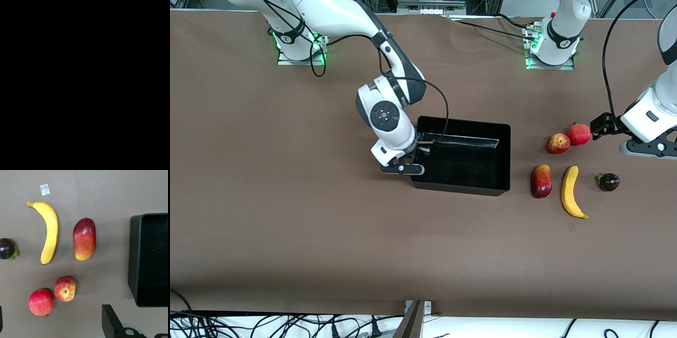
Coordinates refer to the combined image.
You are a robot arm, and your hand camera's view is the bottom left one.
(1) What's the apple at x=65, y=288's width? (Unit: centimetres)
Solution: approx. 5.9cm
